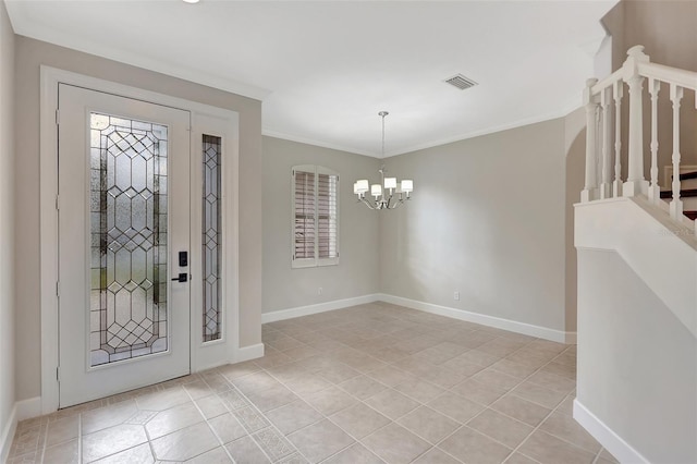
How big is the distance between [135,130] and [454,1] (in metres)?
2.82

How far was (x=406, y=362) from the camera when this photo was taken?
363 centimetres

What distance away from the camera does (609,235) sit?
219 centimetres

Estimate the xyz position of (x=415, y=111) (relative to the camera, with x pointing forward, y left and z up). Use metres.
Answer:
(4.29, -0.87, 1.57)

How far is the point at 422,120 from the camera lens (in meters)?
4.61

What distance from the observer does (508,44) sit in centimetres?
272

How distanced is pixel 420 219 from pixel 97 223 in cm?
468

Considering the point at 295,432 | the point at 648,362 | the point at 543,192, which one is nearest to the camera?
the point at 648,362

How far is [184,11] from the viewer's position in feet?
7.72

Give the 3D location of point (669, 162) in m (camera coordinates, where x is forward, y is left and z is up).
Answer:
(3.06, -2.99, 0.64)

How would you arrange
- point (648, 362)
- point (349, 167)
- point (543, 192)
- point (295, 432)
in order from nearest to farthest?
point (648, 362), point (295, 432), point (543, 192), point (349, 167)

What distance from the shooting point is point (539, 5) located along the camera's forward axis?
89.4 inches

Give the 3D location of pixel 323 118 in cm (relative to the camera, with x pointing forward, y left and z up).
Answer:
(457, 34, 158)

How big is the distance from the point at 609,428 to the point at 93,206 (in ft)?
13.8

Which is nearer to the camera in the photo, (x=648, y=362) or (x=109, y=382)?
(x=648, y=362)

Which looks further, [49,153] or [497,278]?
[497,278]

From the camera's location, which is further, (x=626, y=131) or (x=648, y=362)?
(x=626, y=131)

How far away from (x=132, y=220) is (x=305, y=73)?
7.00 feet

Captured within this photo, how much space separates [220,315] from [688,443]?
11.7 feet

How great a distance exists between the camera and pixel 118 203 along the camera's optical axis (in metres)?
2.88

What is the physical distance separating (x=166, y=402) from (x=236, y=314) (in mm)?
1013

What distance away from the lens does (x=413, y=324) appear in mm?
5078

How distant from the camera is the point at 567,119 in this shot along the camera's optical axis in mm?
4148
